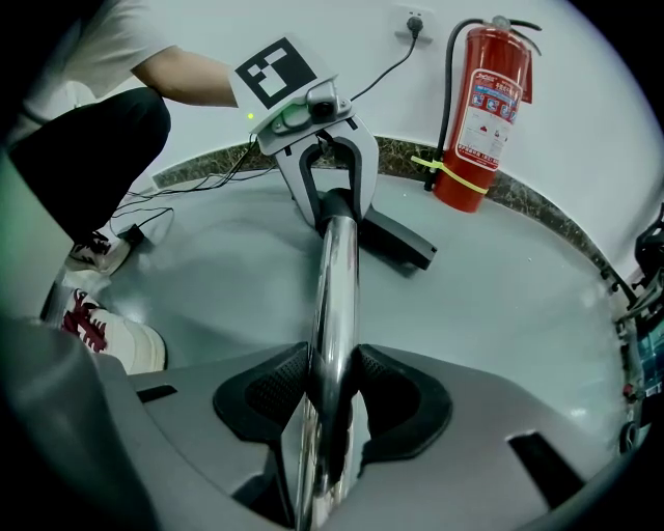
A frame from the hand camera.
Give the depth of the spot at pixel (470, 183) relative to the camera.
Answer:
25.3 centimetres
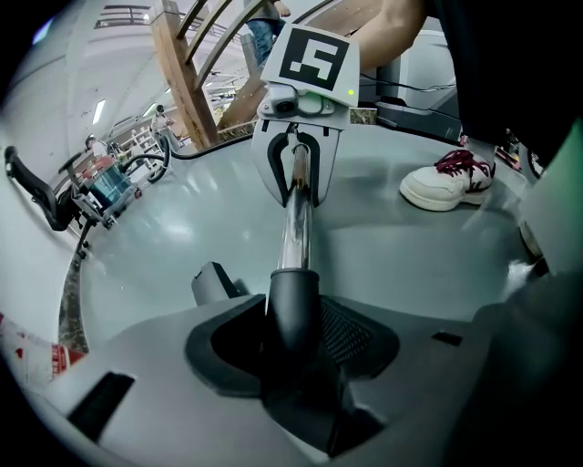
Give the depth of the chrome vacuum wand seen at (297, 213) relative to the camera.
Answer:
13.7 centimetres
